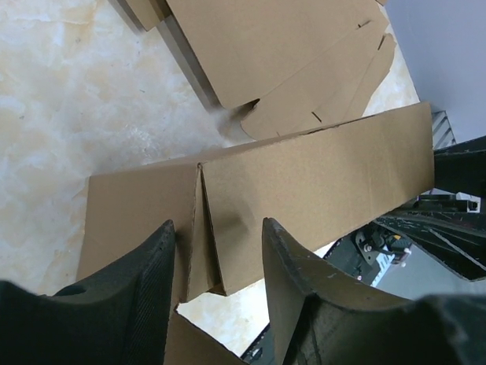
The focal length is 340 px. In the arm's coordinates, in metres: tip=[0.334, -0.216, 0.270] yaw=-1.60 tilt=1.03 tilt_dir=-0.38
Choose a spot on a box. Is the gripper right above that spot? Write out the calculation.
Box: pixel (322, 178)
Where the gripper would land: (221, 226)
Gap right in the image ≈ 0.059 m
Gap up in the image ≈ 0.024 m
Image right, in the arm's axes = (cos(yaw), sin(yaw)) = (cos(-1.60), sin(-1.60)) = (-0.029, -1.000)
Image up, in the arm's axes = (-sin(yaw), cos(yaw)) = (1.000, -0.029)
Move = gap right · image right + gap up · image up = 0.059 · (-0.029, -1.000) + 0.024 · (1.000, -0.029) = (0.022, -0.060) m
Target = tip + move = (0.334, -0.216) + (0.022, -0.060) = (0.356, -0.276) m
Length of the move = √(0.022² + (-0.060)²) = 0.064 m
Lined up (within 0.02 m)? 0.064 ≥ 0.02, so no
